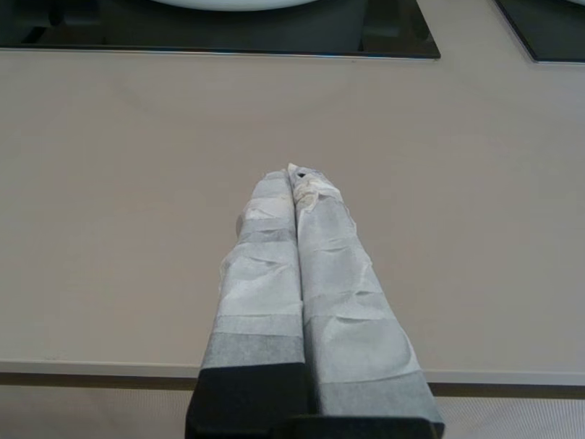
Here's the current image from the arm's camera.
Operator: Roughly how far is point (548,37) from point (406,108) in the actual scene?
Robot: The estimated distance from point (406,108) to point (548,37) is 0.171 meters.
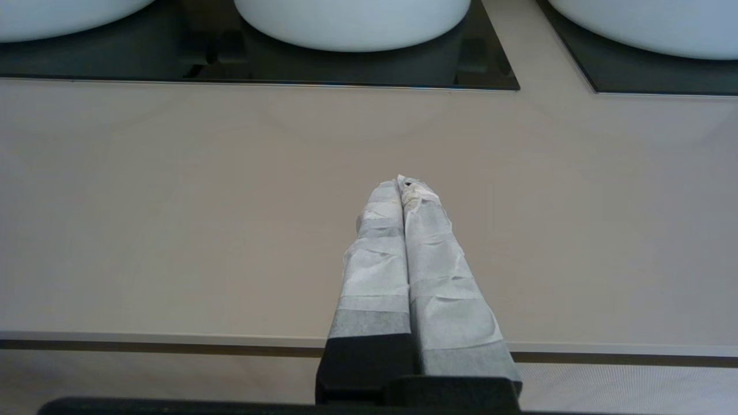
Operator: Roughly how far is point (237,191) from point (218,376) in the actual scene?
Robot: The estimated distance from point (218,376) to point (237,191) is 0.133 meters.
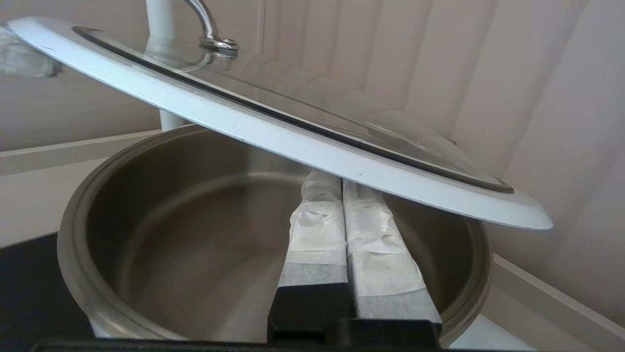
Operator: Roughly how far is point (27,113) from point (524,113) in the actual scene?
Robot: The estimated distance from point (524,113) to point (27,113) is 0.643 meters.
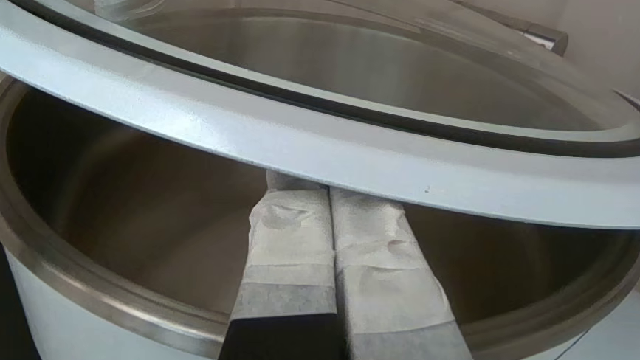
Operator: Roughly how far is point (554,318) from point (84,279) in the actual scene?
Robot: The estimated distance from point (84,279) to point (554,318) is 0.139 meters.
